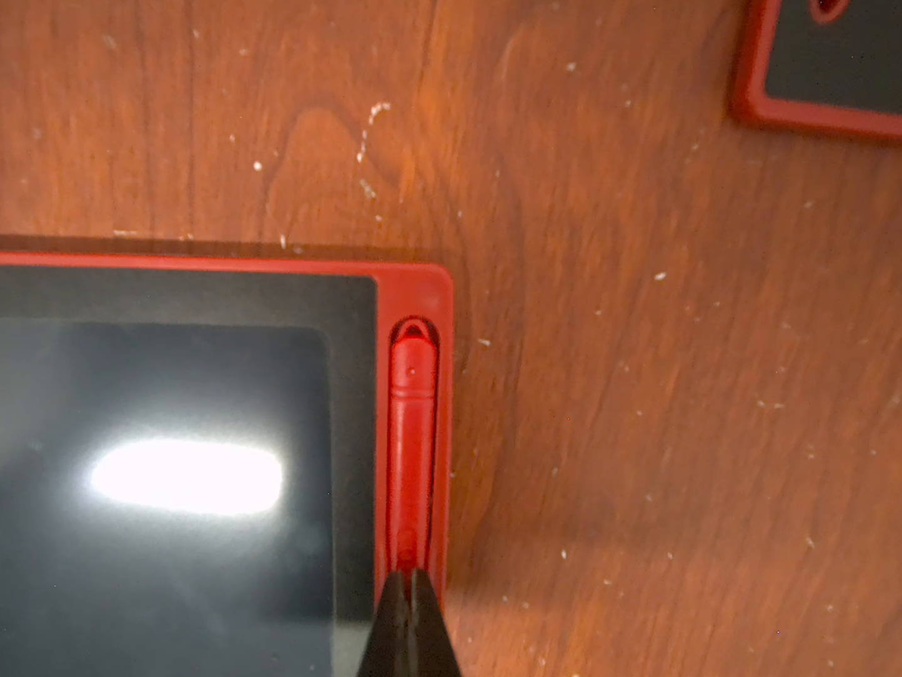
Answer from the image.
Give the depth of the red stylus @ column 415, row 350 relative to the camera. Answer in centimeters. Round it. 8
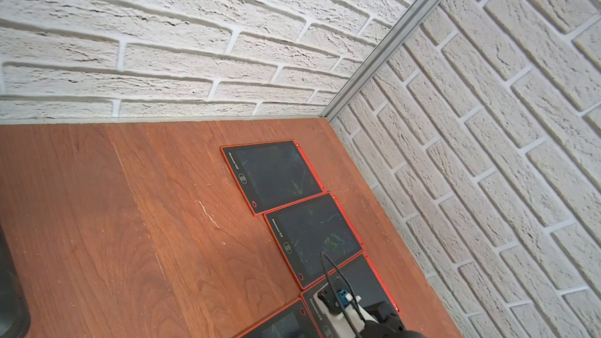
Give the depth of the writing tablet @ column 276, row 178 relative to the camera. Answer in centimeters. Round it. 56
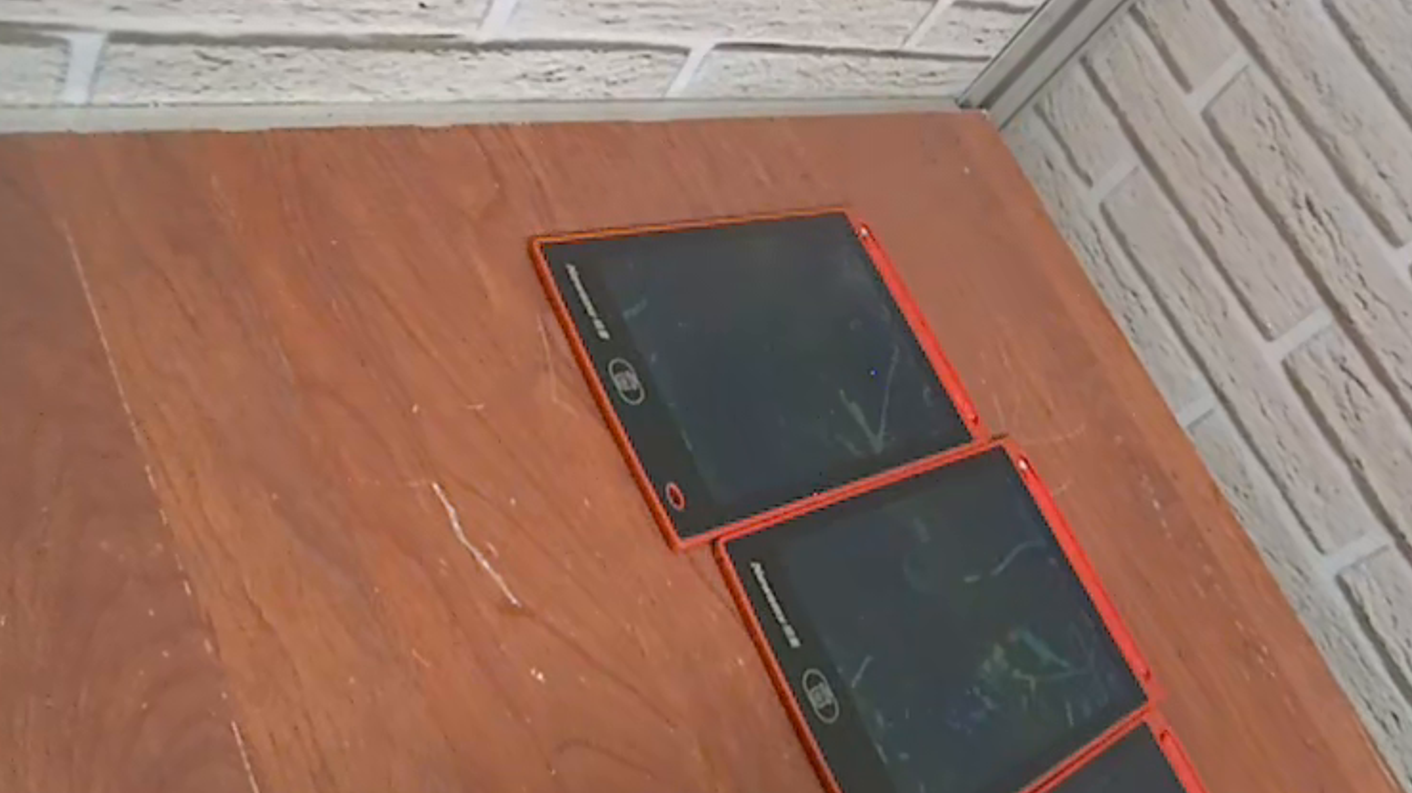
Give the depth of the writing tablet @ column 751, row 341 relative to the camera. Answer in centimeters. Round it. 59
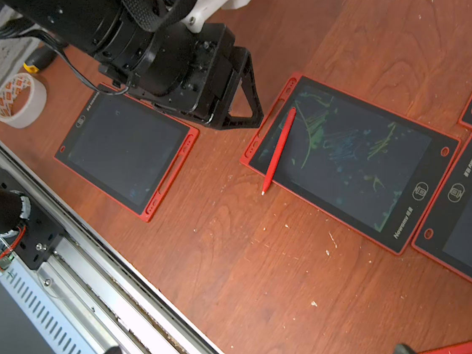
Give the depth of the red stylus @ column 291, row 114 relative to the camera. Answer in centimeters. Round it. 37
